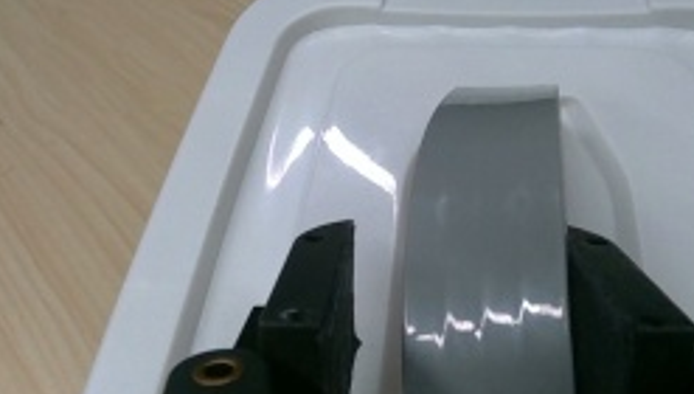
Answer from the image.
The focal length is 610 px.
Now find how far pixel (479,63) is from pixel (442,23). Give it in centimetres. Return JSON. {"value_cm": 1.7}
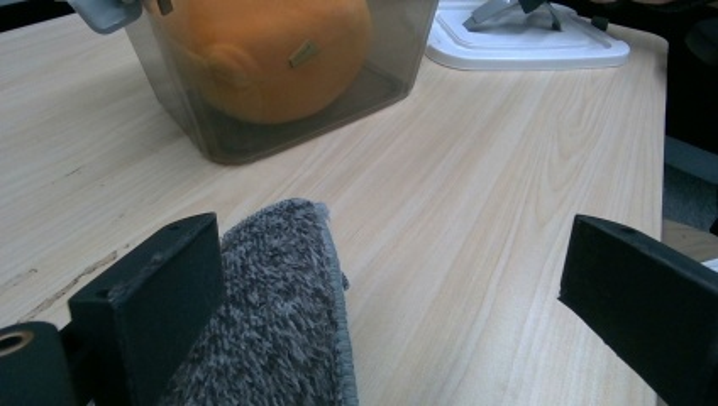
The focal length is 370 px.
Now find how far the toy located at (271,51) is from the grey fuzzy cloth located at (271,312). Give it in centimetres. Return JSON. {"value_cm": 15.6}
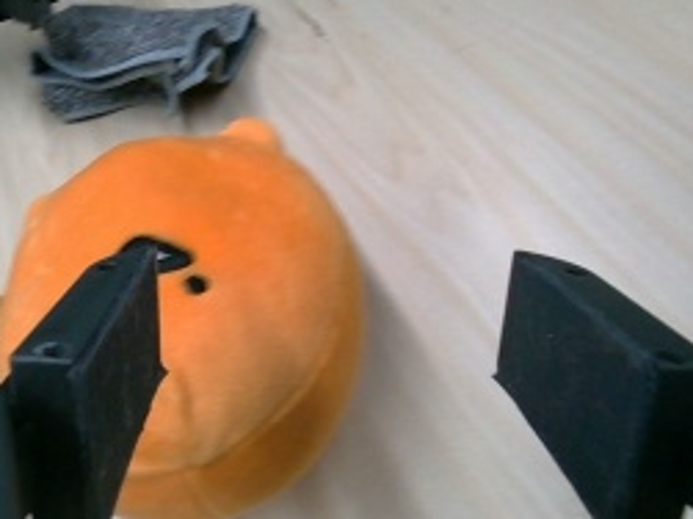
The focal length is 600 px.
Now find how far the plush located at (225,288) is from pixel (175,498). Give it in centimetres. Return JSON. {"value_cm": 5.7}
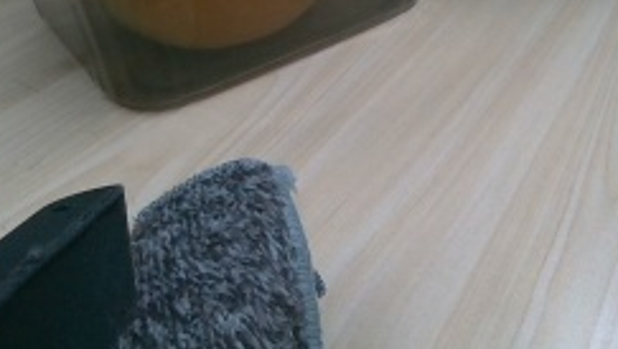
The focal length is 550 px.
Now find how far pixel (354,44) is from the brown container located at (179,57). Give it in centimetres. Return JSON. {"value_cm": 10.1}
